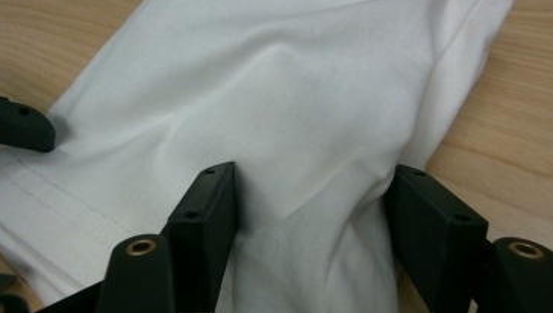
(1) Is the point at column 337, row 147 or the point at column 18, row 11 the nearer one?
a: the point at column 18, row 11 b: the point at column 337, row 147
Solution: b
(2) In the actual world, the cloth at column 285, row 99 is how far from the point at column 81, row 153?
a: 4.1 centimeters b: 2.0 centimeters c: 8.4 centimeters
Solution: c
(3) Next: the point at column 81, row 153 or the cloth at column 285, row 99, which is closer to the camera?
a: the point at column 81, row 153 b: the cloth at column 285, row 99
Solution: b
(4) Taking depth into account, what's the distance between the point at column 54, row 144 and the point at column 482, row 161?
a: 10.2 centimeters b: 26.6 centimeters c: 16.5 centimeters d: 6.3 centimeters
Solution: c
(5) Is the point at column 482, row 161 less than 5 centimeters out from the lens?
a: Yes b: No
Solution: b
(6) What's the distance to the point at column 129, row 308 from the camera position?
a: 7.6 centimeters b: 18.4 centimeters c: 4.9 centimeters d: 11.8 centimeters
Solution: c
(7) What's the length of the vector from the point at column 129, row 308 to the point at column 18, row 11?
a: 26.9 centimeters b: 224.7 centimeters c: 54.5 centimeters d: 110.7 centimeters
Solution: a
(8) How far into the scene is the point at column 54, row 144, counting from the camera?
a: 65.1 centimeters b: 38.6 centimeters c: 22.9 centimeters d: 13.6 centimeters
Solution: d
